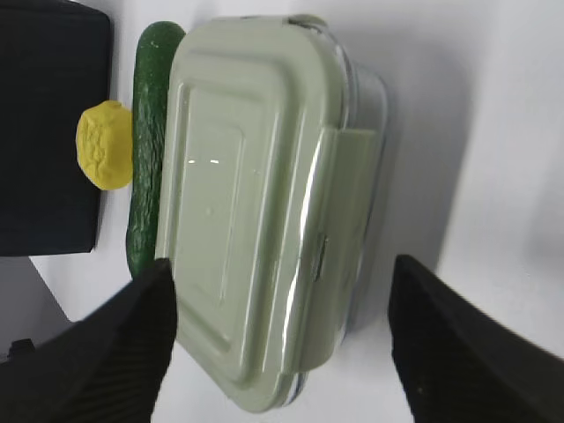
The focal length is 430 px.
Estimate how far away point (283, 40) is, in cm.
13.7
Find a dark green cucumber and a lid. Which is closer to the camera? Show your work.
Dark green cucumber: pixel (159, 40), depth ≈ 25.5 cm
Lid: pixel (251, 165), depth ≈ 14.8 cm
Compare the depths: 14.8 < 25.5
Answer: lid
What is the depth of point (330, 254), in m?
0.144
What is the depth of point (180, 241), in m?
0.192
